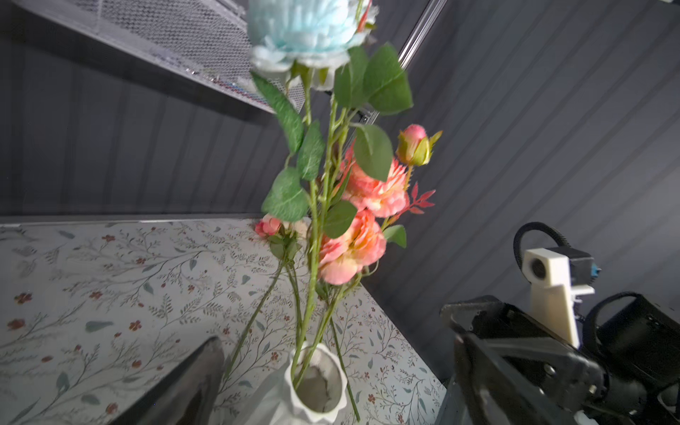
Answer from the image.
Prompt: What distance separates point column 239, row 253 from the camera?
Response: 63.7 cm.

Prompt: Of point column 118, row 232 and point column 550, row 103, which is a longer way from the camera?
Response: Point column 550, row 103.

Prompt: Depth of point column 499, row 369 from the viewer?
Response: 7.2 cm.

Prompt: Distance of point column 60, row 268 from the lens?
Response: 39.5 cm.

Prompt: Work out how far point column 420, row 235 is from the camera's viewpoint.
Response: 77.8 cm.

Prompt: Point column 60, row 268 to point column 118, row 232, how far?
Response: 11.2 cm.

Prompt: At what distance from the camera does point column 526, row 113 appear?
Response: 60.8 cm.

